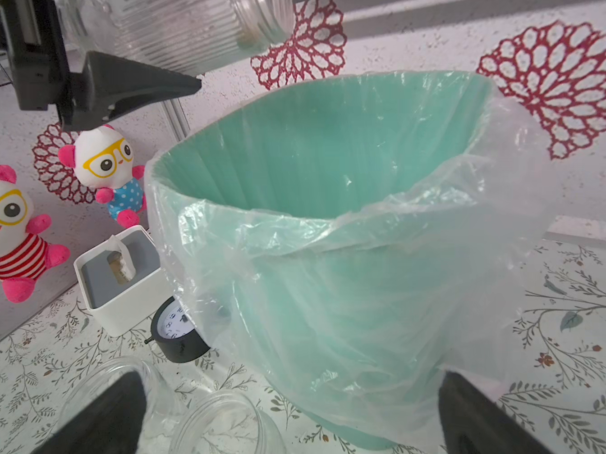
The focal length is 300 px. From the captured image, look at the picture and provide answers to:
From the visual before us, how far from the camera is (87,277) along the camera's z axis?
19.85 inches

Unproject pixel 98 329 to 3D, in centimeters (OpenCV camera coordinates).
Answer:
(-32.7, 15.3, 47.5)

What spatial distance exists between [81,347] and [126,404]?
48.6 cm

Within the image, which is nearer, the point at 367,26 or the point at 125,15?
the point at 125,15

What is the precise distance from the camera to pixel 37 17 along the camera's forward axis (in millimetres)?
133

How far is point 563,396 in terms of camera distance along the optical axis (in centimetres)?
29.3

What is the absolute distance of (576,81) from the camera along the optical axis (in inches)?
14.73

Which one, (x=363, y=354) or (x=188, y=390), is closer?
(x=363, y=354)

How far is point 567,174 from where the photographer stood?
43.0cm

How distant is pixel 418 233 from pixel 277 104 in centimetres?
24.0

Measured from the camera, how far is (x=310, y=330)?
16.2cm

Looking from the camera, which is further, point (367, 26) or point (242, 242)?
point (367, 26)

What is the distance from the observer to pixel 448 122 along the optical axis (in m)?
0.249

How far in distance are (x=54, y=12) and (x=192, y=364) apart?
366 millimetres

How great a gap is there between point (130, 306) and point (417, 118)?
1.481ft

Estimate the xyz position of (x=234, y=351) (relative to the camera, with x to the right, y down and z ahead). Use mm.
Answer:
(-46, 77, 202)

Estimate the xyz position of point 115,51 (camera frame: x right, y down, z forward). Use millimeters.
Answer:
(-108, -94, 167)

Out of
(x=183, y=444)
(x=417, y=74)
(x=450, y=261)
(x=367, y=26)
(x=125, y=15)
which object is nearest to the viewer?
(x=450, y=261)

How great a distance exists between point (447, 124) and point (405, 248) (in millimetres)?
172

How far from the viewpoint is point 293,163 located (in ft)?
1.084

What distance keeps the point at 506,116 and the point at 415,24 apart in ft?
1.092

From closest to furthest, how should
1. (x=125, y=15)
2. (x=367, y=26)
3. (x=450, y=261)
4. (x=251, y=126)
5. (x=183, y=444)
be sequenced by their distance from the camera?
(x=450, y=261), (x=125, y=15), (x=251, y=126), (x=183, y=444), (x=367, y=26)

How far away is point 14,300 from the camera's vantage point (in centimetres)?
49.8
